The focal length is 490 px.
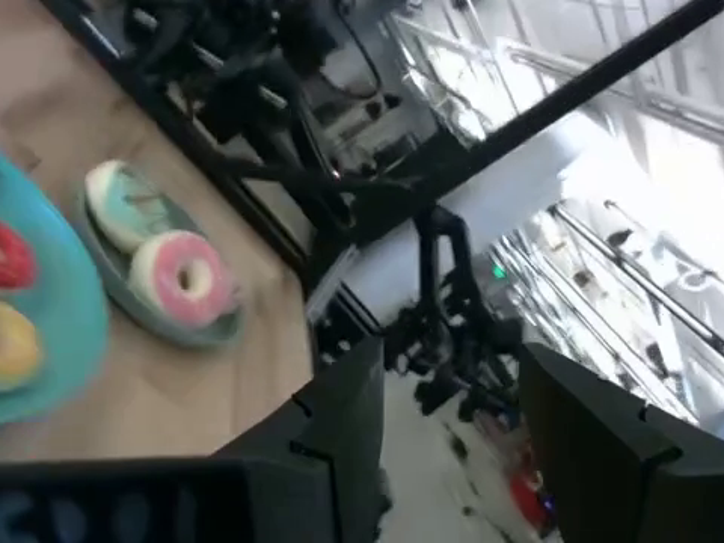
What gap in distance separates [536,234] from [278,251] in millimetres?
3652

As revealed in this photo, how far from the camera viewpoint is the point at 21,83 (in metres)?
0.40

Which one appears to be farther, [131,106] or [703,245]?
[703,245]

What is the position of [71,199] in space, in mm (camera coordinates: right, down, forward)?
(-203, -50, 367)

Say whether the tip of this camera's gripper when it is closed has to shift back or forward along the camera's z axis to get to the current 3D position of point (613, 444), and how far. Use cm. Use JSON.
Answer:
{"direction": "back", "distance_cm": 4.3}

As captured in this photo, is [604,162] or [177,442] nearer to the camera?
[177,442]

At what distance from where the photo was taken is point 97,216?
36.2 centimetres

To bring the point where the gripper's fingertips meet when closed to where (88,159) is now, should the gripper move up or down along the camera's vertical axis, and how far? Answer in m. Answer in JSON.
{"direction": "up", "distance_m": 0.110}

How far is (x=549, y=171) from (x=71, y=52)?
279.7 centimetres

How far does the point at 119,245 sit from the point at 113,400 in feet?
0.41

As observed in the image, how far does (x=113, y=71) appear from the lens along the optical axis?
1.778 feet

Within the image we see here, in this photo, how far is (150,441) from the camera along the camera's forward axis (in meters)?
0.30

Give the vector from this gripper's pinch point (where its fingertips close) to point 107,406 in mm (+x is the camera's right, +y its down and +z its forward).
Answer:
(-164, 56, 182)

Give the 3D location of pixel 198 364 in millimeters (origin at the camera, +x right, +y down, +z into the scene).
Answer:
(-121, 70, 378)

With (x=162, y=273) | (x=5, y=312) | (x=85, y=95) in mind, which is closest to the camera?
(x=5, y=312)

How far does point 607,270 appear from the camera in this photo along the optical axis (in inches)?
146.80

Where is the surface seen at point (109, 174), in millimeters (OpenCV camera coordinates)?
(-185, -72, 382)

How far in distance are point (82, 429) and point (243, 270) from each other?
286 mm

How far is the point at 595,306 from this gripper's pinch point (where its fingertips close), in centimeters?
413.0

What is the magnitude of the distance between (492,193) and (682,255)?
5.613ft

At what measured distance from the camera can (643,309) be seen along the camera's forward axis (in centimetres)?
365.2

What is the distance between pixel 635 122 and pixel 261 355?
347.2 centimetres

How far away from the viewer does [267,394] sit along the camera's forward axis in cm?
43.4

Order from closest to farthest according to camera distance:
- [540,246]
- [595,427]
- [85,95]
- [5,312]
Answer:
[595,427] < [5,312] < [85,95] < [540,246]

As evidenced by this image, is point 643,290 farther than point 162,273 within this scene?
Yes

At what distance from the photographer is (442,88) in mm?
3704

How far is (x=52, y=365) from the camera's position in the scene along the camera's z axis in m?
0.25
